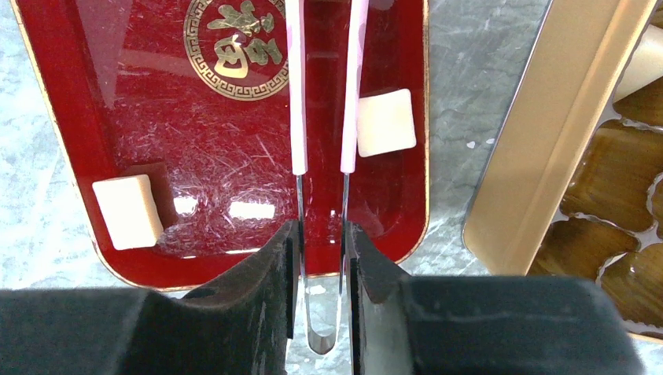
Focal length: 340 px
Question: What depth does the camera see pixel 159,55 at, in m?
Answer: 0.162 meters, roughly.

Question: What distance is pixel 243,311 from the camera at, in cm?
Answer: I'd estimate 6.5 centimeters.

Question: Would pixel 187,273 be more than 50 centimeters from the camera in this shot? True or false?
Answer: false

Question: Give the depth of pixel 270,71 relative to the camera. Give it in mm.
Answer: Roughly 165 millimeters.

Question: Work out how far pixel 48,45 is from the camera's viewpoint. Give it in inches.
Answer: That's 5.8 inches.

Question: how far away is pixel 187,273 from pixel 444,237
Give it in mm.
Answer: That's roughly 146 millimeters.

